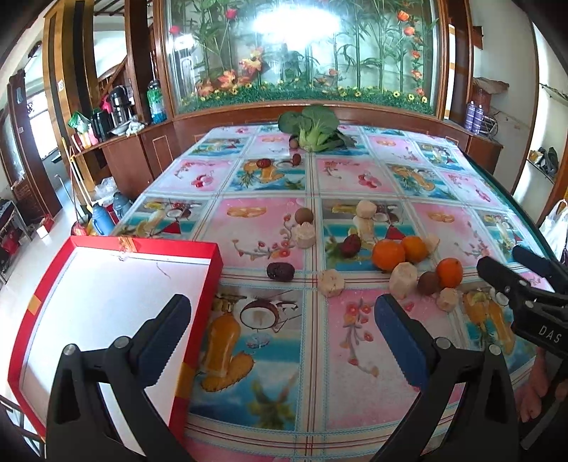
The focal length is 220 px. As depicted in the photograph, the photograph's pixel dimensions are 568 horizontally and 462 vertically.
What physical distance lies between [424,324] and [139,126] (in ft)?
5.18

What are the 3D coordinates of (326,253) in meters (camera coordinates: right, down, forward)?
(0.047, 0.021, 0.229)

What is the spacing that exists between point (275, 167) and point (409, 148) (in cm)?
36.0

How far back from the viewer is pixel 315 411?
0.11m

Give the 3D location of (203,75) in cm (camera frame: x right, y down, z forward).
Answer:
(-48.7, -99.0, 102.9)

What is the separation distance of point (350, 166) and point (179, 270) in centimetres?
33.6

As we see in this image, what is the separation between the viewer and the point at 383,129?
0.53 metres

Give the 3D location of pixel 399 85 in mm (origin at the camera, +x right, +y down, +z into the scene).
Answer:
(756, -957, 1005)

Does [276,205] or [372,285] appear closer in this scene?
[372,285]

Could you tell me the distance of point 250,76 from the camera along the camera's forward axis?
1.04 metres

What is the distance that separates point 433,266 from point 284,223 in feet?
0.62

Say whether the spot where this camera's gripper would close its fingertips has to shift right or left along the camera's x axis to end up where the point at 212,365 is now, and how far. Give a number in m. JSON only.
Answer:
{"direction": "left", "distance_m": 0.054}

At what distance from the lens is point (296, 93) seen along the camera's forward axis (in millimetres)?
1110

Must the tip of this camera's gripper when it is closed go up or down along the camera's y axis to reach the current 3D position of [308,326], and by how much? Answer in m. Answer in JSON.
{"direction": "down", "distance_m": 0.041}

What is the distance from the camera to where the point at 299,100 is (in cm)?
111.2

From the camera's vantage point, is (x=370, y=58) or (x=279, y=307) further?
(x=370, y=58)

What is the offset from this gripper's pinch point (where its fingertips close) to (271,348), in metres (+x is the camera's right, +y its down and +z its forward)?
(-0.008, 0.055, 0.025)

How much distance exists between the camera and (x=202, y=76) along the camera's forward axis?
103.5 centimetres

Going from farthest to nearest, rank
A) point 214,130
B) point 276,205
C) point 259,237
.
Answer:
1. point 214,130
2. point 276,205
3. point 259,237

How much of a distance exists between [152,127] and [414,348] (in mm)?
1528

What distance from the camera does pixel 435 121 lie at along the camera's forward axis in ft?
3.31

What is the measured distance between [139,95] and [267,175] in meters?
1.39

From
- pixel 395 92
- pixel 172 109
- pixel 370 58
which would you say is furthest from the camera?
pixel 172 109

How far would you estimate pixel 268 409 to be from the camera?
0.382ft

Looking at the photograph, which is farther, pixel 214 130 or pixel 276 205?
pixel 214 130

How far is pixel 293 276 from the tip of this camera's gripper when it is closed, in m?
0.07

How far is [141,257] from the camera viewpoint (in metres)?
0.22
